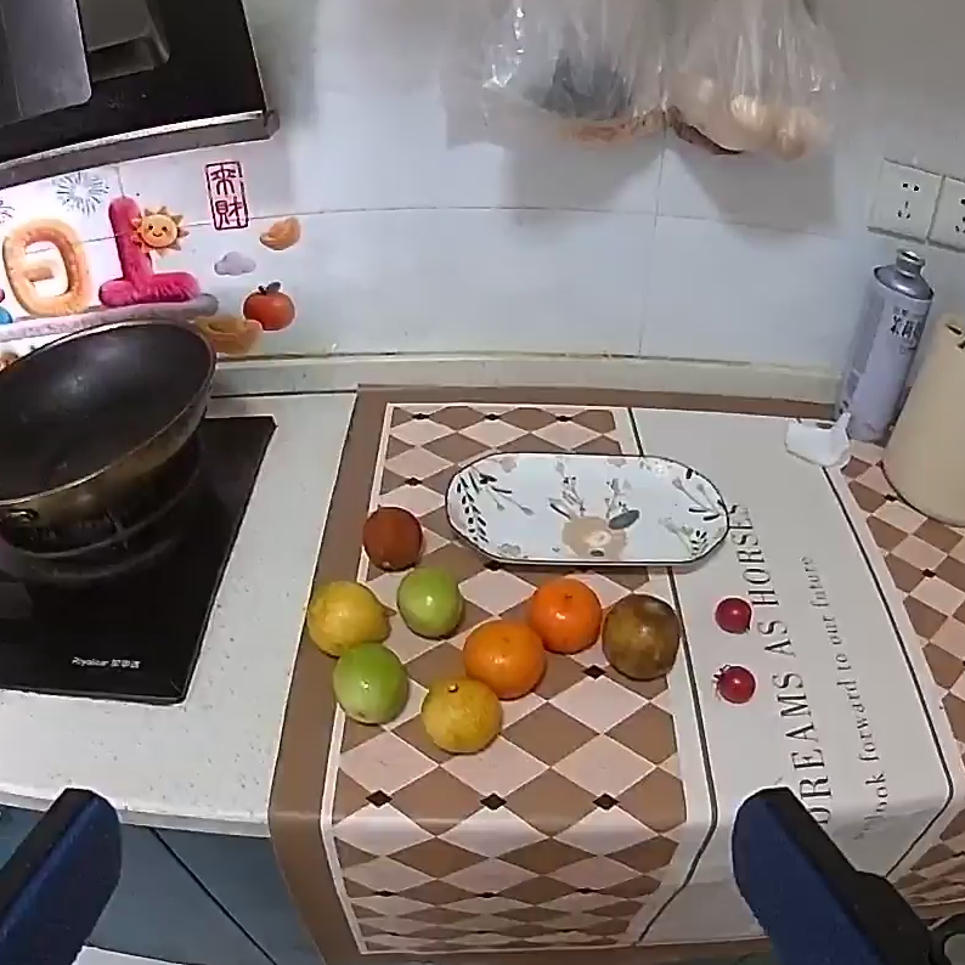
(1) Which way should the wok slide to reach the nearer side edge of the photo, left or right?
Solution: Left
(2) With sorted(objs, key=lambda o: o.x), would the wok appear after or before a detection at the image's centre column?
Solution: Before
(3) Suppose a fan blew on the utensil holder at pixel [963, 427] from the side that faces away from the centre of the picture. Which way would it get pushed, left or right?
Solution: Left
